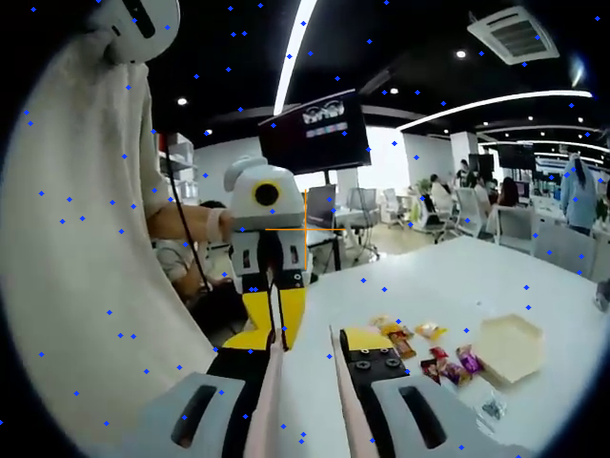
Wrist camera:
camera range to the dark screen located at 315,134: 0.85 meters.
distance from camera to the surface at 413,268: 0.72 meters.
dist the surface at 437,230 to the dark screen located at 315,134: 2.11 meters.
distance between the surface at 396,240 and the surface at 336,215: 1.70 meters.
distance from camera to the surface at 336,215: 2.31 meters.
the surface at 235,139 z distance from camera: 4.15 meters.
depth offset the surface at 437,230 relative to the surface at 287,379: 1.85 meters.
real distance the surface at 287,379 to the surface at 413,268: 0.62 meters.
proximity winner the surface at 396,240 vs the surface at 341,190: The surface at 396,240.
